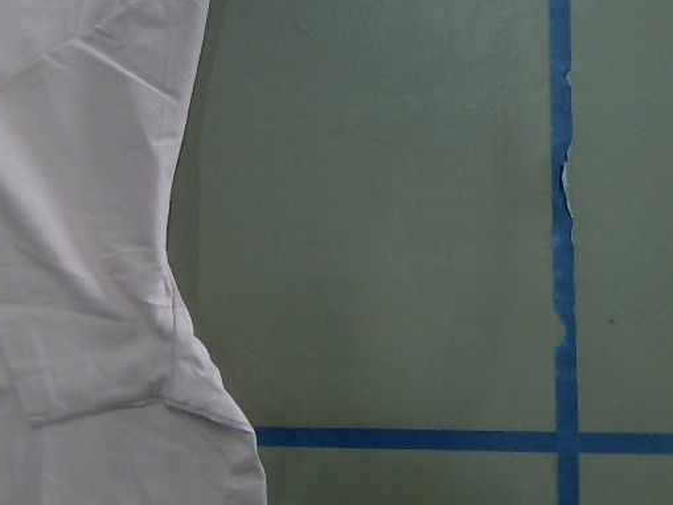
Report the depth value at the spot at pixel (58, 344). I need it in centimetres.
30.8
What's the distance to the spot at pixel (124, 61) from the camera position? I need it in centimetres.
31.1
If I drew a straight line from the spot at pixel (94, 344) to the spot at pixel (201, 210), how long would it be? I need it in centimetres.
8.6
